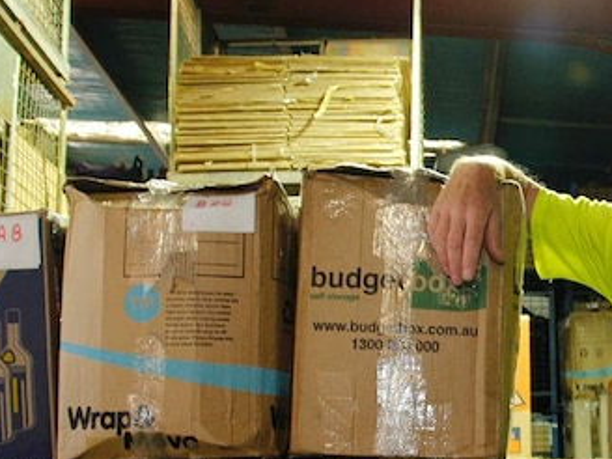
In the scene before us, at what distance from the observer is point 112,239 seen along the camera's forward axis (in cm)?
191

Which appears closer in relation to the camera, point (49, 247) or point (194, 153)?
point (49, 247)

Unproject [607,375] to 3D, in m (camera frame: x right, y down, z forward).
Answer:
(2.36, 1.15, 7.84)

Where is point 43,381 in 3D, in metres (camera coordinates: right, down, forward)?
(-0.47, 0.28, 1.98)

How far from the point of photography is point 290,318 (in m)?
1.93

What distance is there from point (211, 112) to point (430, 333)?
3320mm

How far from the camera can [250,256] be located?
187 cm

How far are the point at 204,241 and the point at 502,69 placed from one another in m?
5.61

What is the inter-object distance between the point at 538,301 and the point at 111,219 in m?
7.18

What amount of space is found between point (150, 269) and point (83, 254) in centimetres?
13

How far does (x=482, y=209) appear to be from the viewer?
5.83 feet

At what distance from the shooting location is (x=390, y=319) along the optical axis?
1.80m

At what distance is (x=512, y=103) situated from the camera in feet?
25.6

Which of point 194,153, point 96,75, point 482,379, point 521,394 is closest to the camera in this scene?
point 482,379

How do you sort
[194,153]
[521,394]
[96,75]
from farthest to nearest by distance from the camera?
[96,75] → [521,394] → [194,153]

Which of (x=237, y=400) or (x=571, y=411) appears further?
(x=571, y=411)

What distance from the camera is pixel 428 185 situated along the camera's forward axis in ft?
6.14

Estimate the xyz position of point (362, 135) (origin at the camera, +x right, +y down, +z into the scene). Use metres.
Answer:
(0.27, -0.43, 4.86)

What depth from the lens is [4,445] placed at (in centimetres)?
197

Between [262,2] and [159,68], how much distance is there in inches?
58.7

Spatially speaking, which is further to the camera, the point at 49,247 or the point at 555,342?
the point at 555,342

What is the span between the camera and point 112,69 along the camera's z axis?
7.38 metres

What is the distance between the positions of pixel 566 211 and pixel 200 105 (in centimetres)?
325
